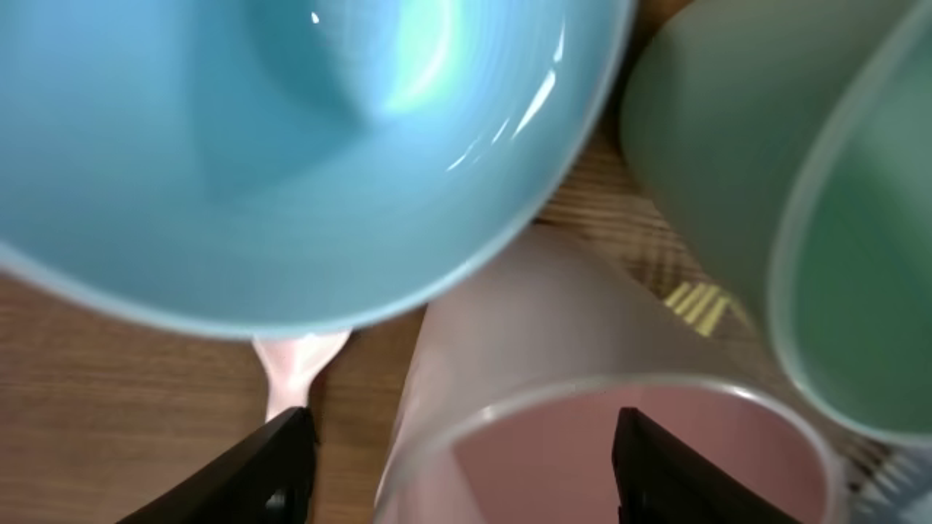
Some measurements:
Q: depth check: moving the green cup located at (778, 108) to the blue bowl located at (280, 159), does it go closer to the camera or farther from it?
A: Farther
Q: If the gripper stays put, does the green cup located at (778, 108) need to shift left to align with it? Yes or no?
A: Yes
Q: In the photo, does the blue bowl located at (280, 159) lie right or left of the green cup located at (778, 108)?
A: Left
